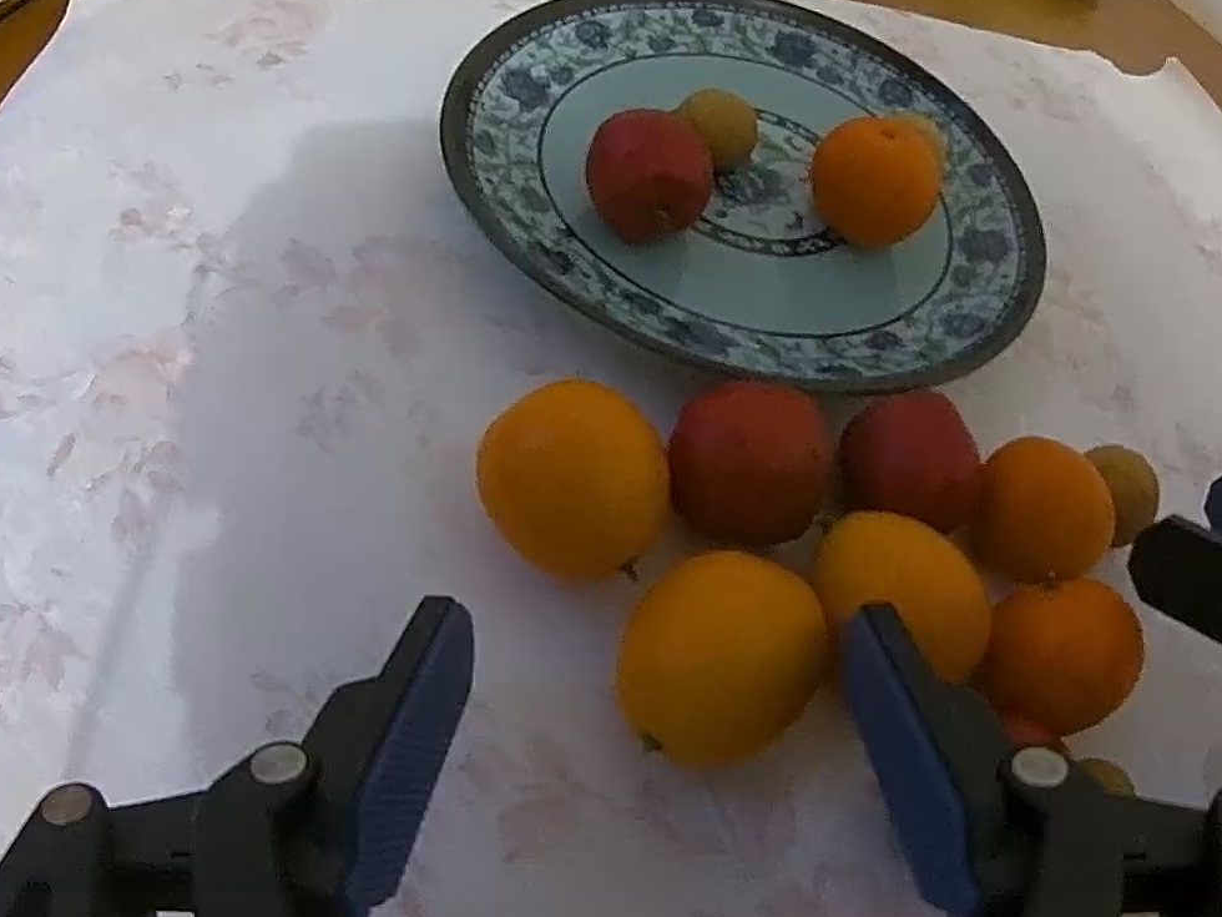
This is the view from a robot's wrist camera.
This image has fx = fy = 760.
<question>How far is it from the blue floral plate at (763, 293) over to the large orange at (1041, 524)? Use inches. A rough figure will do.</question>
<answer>3 in</answer>
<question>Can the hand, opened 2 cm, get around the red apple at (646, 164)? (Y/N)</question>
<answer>N</answer>
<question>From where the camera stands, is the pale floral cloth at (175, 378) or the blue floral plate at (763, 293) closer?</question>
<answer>the pale floral cloth</answer>
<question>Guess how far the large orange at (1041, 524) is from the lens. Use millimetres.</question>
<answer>142 mm</answer>
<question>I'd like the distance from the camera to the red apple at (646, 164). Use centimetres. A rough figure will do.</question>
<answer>17 cm</answer>
